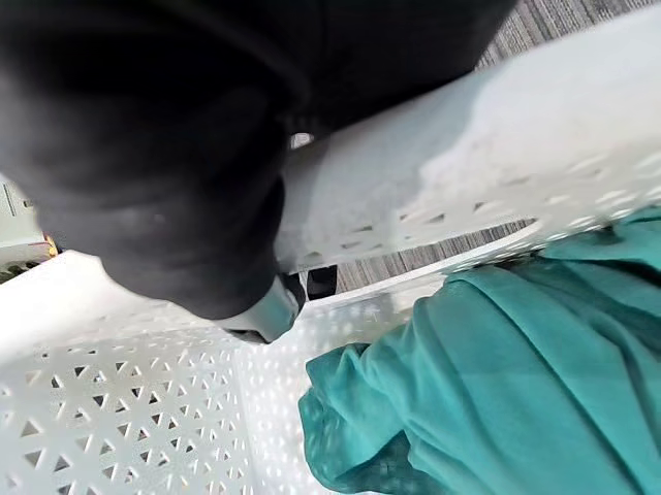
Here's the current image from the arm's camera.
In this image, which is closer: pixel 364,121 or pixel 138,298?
Pixel 364,121.

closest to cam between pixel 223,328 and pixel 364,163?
Pixel 364,163.

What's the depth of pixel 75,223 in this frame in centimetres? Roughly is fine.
5cm.

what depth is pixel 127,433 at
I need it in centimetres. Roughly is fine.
18cm.

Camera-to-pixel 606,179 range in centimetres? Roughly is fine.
7cm.

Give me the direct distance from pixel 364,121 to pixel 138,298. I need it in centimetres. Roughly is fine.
7cm.

